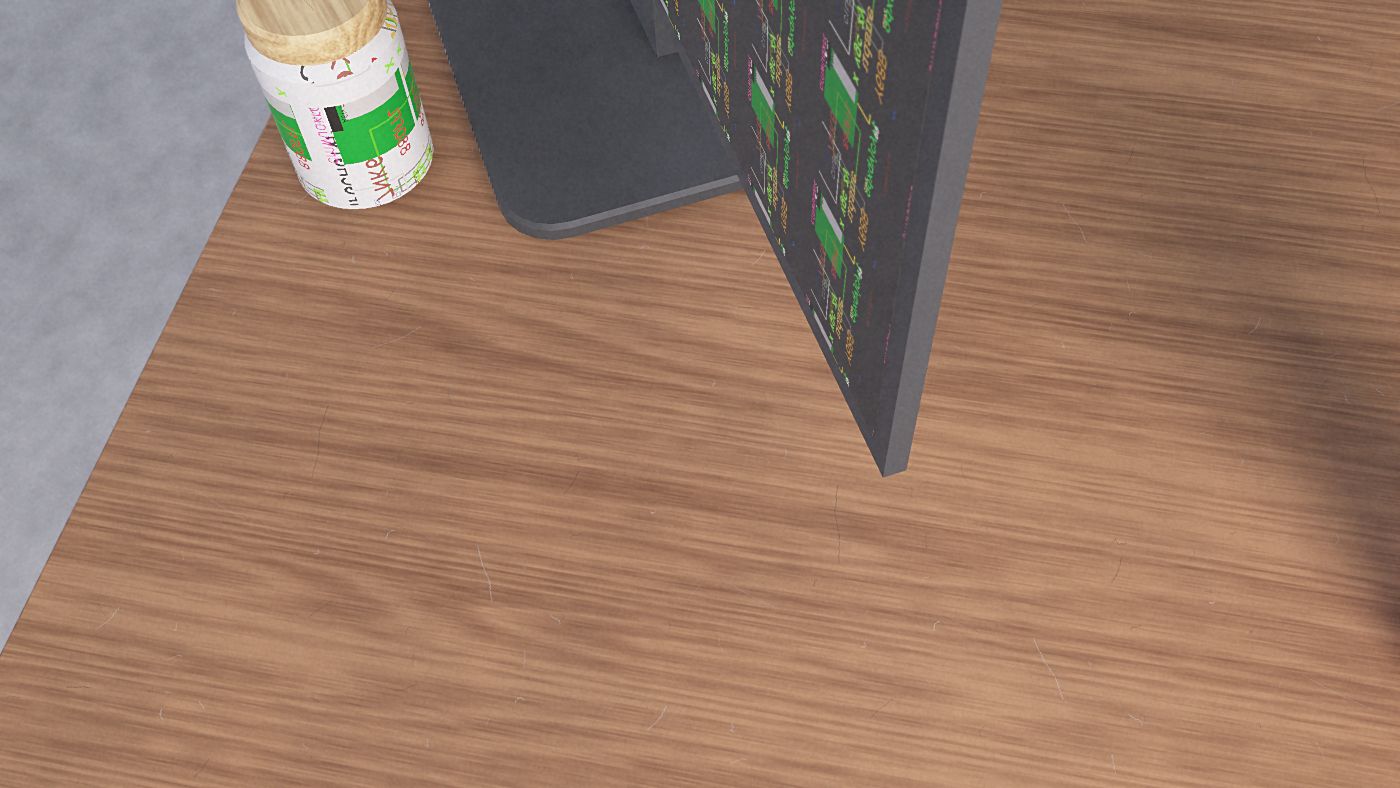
(1) Need the closer of point (691, 193) and point (874, 425) to the camera.
Solution: Point (874, 425).
(2) Point (629, 13) to point (462, 126), how far?
Solution: About 9.7 centimetres.
(3) ok so point (462, 126) and point (1303, 529), which one is further away from the camera in this shot
Solution: Point (462, 126).
(4) Can you tell how far point (629, 13) is from the camera?
Solution: About 63.4 centimetres.
(5) Give the depth of point (431, 592) relative to the camera.
Solution: About 48.6 centimetres.
